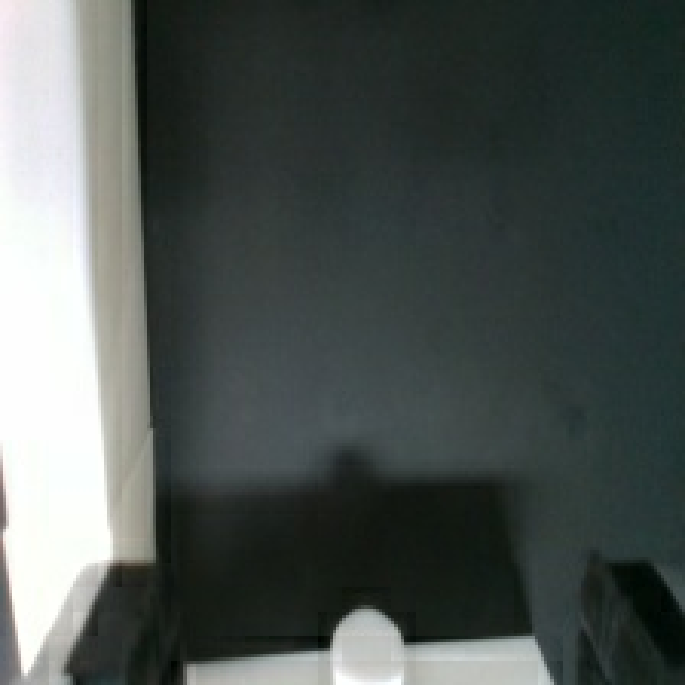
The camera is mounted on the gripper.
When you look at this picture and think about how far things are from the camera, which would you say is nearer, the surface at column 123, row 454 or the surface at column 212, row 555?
The surface at column 123, row 454 is closer.

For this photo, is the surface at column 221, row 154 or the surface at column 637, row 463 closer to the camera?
Closer: the surface at column 221, row 154

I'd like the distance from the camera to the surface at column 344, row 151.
The camera is 4.9 in from the surface at column 344, row 151.

